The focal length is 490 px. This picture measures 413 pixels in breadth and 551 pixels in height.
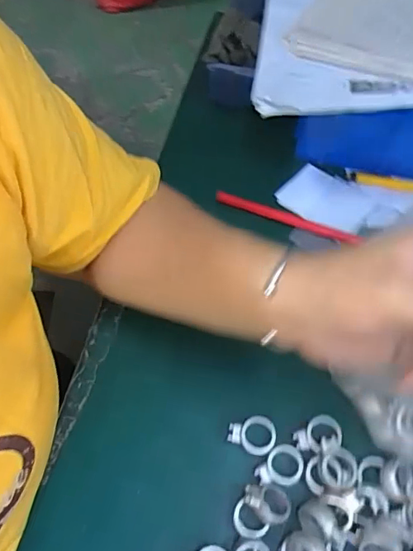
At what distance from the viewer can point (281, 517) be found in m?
0.325

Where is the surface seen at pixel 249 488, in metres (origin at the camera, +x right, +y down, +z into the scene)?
(0.029, 0.145, 0.331)

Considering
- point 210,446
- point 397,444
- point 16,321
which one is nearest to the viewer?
point 16,321

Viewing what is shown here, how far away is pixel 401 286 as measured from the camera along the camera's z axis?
22.9 centimetres

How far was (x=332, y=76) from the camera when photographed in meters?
0.418

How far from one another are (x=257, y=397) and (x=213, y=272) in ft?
0.421

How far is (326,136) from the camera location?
20.17 inches

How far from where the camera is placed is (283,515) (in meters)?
0.326

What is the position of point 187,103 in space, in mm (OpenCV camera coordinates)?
(-20, -185, 530)

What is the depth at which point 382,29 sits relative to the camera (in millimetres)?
434

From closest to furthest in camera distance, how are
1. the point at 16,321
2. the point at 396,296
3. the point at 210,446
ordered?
the point at 396,296, the point at 16,321, the point at 210,446

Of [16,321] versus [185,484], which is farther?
[185,484]

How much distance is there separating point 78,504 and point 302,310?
0.220m

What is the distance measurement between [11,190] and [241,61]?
1.128 feet

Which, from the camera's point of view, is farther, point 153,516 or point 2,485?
point 153,516

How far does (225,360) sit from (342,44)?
0.290 metres

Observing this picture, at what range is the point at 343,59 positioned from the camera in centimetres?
42.6

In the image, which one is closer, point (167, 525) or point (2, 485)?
point (2, 485)

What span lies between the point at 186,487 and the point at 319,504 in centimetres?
9.3

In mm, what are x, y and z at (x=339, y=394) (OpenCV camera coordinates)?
(99, 90, 369)

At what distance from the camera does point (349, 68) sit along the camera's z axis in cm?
42.1

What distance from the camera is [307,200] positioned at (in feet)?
1.553

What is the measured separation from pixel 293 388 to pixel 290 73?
266 mm
